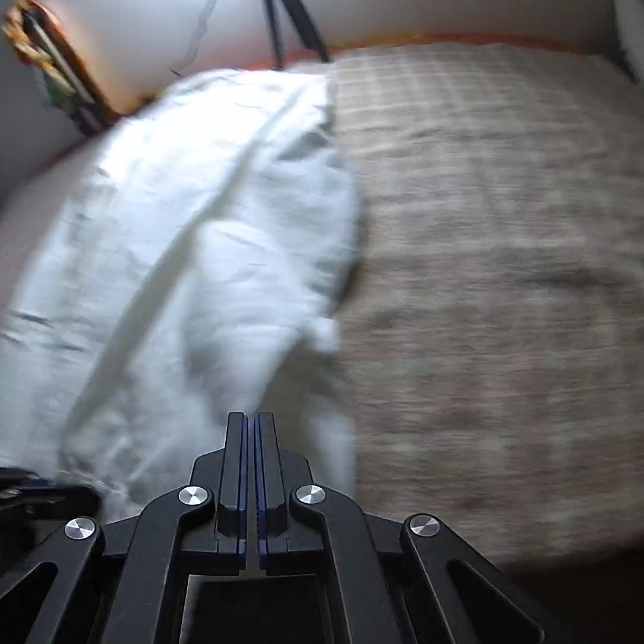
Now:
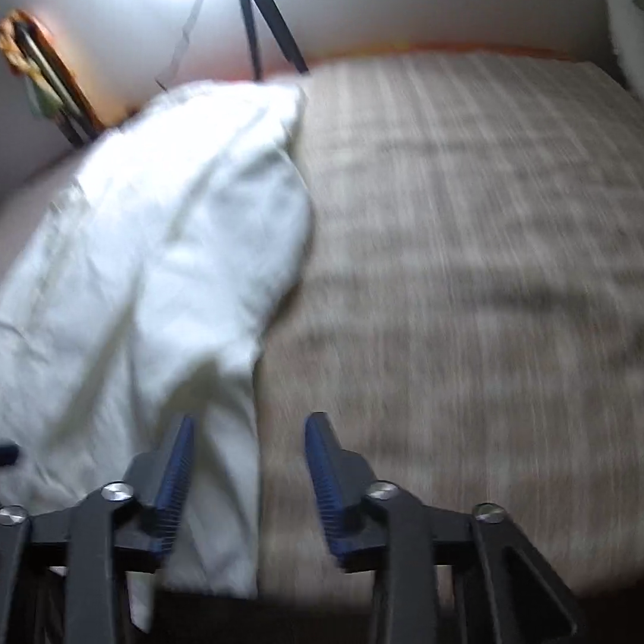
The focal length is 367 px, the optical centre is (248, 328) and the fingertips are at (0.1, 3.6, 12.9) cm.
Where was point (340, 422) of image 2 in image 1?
[419, 396]
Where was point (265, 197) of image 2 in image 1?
[313, 179]
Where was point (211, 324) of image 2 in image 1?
[275, 305]
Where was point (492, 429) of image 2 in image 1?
[552, 399]
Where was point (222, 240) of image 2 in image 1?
[273, 223]
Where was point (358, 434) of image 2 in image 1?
[437, 406]
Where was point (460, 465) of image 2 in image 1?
[528, 433]
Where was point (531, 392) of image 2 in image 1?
[582, 365]
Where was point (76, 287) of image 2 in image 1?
[112, 275]
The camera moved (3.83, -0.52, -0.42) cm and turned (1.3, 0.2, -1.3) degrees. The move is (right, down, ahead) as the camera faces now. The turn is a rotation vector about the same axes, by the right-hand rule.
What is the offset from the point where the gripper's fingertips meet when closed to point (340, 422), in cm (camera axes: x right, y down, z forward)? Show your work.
Match in image 1: (419, 396)
Lens distortion: too large to triangulate
Estimated depth ≈ 17.1 cm
Right of the camera ≈ 4.5 cm
Down from the camera ≈ 4.6 cm
Offset = (right, down, depth) − fingertips = (4.5, 4.6, 17.1) − (0.1, 3.6, 12.9) = (4.4, 1.0, 4.2) cm
Between the fingers? no
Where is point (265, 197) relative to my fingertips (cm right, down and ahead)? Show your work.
Match in image 1: (313, 179)
Lens distortion: too large to triangulate
Estimated depth ≈ 26.1 cm
Right of the camera ≈ 1.2 cm
Down from the camera ≈ -9.8 cm
Offset = (right, down, depth) − fingertips = (1.2, -9.8, 26.1) − (0.1, 3.6, 12.9) = (1.1, -13.4, 13.2) cm
Between the fingers? no
